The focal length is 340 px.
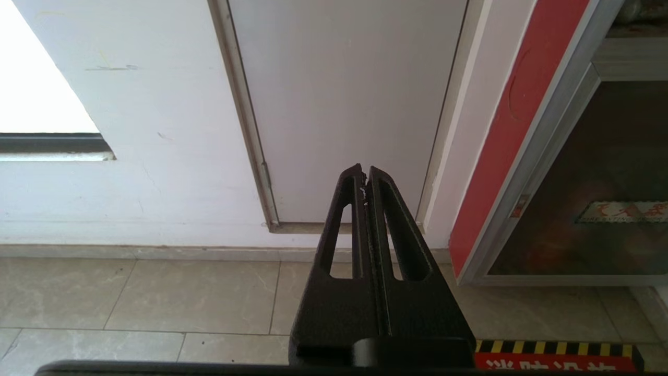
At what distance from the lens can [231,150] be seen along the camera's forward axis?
0.998 meters

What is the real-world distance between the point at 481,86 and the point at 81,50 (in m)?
0.953

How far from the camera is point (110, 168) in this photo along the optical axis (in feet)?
3.546

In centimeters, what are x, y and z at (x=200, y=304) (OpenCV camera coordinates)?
(-52.5, 43.3, 129.8)

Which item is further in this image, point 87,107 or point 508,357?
point 508,357

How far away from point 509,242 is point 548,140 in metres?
0.372

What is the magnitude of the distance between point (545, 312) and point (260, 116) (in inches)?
47.23

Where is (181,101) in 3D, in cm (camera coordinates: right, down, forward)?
(-40.5, -23.7, 88.0)

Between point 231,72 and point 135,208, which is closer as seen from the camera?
point 231,72

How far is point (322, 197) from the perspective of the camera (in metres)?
1.181

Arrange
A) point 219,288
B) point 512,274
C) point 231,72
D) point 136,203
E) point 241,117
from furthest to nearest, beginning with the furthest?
point 219,288 > point 136,203 > point 512,274 > point 241,117 > point 231,72

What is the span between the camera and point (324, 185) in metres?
1.135

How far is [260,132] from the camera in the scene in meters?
0.980

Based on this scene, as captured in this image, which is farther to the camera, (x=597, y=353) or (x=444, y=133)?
(x=597, y=353)

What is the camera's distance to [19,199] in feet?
4.015

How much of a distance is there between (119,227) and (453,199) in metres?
1.266

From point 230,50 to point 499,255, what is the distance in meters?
0.928

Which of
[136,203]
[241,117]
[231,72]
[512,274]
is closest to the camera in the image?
[231,72]

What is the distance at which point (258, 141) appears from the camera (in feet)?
3.309

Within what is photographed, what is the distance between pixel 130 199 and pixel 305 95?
76.7 cm

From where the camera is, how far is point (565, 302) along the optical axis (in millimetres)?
1246

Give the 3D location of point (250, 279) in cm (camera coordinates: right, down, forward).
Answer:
(-34.6, 35.0, 136.2)

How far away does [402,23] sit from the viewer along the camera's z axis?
0.745 metres
